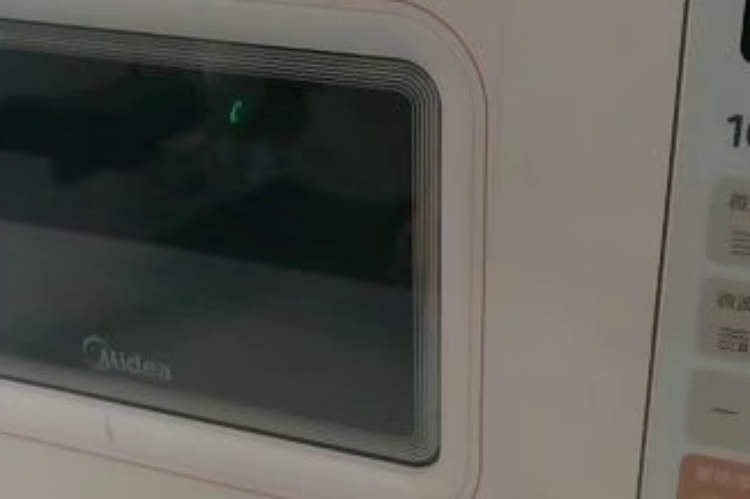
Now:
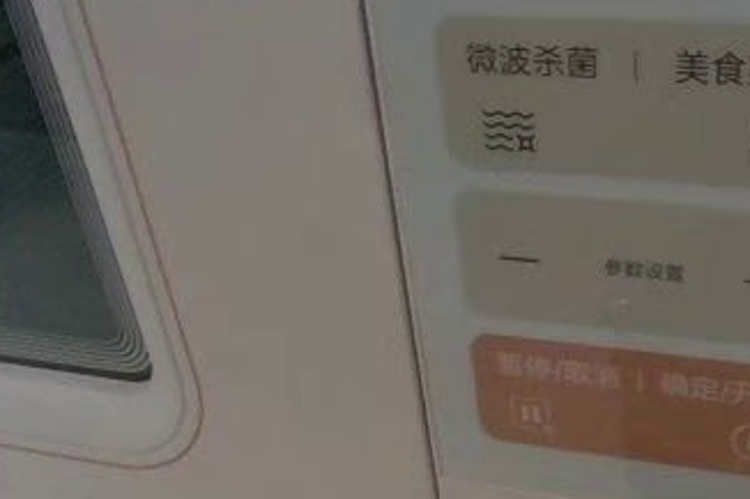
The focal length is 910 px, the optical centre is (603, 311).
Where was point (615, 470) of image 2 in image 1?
out of view
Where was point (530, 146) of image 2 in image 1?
[745, 349]
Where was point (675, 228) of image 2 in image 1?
out of view
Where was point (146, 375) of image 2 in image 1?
[428, 463]
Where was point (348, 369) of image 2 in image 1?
[592, 469]
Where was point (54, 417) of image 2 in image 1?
[355, 487]
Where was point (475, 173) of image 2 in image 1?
[708, 360]
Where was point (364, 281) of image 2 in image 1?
[620, 416]
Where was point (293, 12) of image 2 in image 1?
[618, 263]
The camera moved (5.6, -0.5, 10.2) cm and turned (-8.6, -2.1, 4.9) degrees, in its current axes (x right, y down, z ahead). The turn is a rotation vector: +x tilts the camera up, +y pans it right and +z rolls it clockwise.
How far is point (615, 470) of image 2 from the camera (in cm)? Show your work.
In image 1: out of view, so can't triangulate
Estimated depth: about 16.3 cm
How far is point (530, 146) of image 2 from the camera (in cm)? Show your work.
In image 1: (745, 349)
Lens distortion: small
Corrected for the turn = (745, 349) rotated by (8.6, 2.1, -4.9) degrees = (777, 198)
Disparity in x = 777 - 530 = 247 px
Pixels from centre = 777 - 603 = 174 px
Depth = (focal length * move right - pixels from centre * move ahead) / disparity = (910 * 5.6 - 174 * 10.2) / 247 = (5096 - 1774.8) / 247 = 3321.2 / 247 = 13.4 cm
